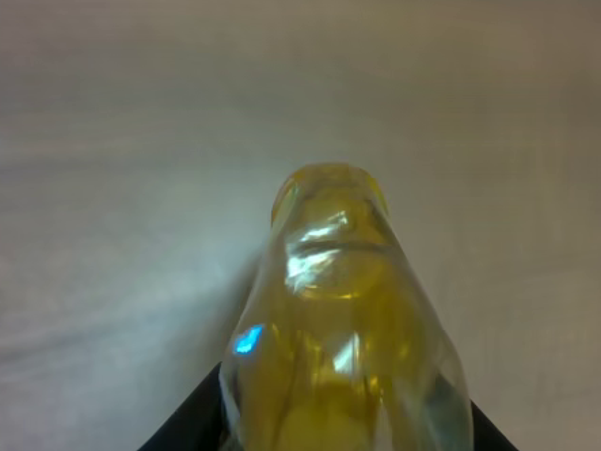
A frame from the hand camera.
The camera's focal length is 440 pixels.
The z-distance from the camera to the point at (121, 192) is 308 millimeters.
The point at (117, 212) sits 305 millimeters from the camera.
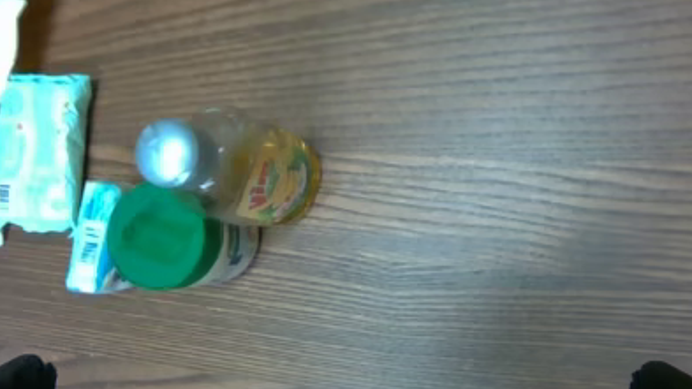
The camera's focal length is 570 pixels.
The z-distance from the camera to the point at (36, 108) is 436 millimeters.
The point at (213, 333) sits 417 millimeters from the camera.
